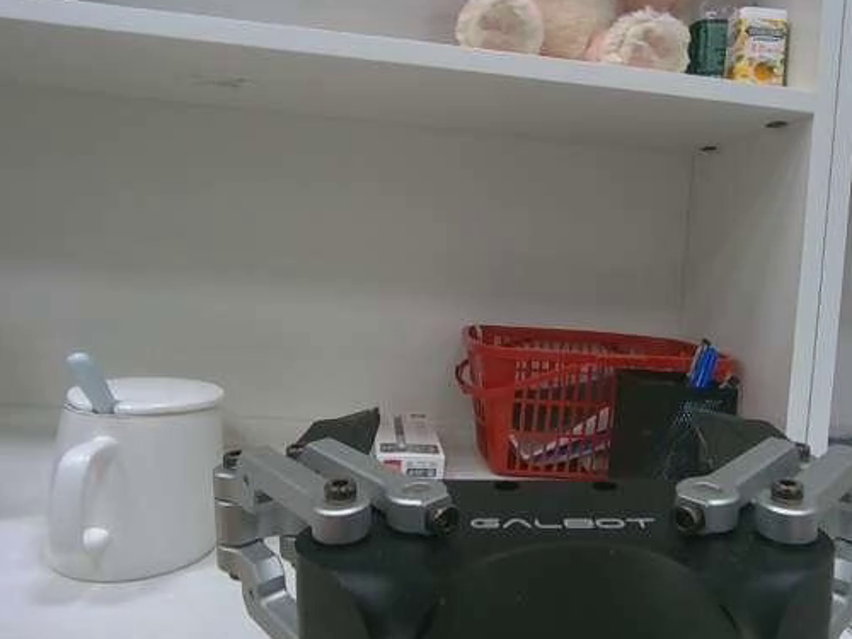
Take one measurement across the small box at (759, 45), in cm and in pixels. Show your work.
Real size ≈ 4.8 cm
Edges: (727, 43), (785, 47)
Size in the image = √((785 - 727)² + (47 - 43)²) = 58 px
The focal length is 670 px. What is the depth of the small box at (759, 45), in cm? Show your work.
Distance = focal length × real size / size in the image = 670 × 4.8 / 58 = 55.4 cm
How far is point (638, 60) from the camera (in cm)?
53.8
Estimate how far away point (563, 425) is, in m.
0.580
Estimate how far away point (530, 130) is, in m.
0.687
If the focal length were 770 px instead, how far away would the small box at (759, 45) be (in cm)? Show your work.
Distance = focal length × real size / size in the image = 770 × 4.8 / 58 = 63.7 cm
